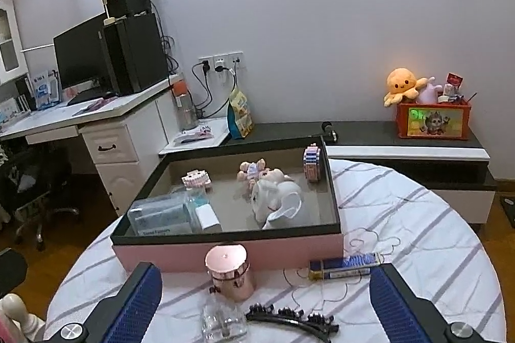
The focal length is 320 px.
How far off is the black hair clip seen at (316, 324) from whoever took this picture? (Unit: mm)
271 mm.
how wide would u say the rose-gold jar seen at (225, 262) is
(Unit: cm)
4 cm.
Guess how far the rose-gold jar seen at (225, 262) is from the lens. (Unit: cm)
31 cm.
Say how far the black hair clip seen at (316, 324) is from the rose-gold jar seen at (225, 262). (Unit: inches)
4 in.
